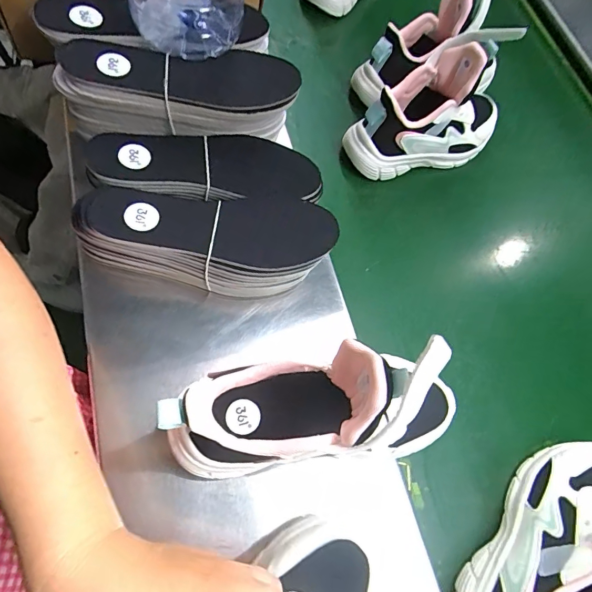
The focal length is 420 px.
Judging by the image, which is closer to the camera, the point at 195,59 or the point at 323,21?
the point at 195,59

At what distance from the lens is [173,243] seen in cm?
34.4

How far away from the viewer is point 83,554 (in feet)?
0.598

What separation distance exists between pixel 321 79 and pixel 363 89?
0.079 m

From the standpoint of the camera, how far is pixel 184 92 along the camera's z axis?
0.376 m

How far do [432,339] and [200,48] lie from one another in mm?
355

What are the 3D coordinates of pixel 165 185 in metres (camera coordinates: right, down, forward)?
(-0.116, -0.098, 0.373)

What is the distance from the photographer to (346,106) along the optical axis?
570 millimetres

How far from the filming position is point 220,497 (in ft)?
1.069

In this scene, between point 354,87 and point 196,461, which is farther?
point 354,87

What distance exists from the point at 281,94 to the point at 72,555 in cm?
38.0

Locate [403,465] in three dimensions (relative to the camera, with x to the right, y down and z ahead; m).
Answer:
(0.101, 0.159, 0.393)

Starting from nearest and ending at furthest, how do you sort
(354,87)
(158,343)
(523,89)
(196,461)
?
(196,461) < (158,343) < (354,87) < (523,89)

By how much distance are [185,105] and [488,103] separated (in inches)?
16.24

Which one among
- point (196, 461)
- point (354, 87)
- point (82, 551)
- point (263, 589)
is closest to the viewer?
point (82, 551)

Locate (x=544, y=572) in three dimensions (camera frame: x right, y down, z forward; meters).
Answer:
(0.187, 0.208, 0.315)

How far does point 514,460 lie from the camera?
1.374 ft

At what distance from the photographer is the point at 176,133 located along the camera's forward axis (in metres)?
0.406

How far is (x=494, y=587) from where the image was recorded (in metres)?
0.331

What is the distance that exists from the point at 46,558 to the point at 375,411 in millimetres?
172

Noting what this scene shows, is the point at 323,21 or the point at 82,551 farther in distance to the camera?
the point at 323,21

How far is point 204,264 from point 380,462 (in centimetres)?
23.6

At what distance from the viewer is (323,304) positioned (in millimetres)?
418
